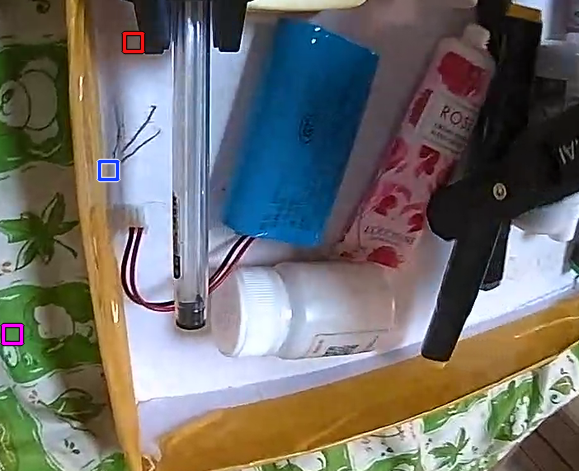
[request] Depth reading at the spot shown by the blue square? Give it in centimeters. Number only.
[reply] 13.9
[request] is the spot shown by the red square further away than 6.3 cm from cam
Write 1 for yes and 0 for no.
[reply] 1
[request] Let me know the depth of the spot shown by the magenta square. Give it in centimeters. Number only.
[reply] 14.4
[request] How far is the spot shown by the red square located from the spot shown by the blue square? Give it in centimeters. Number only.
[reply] 3.8
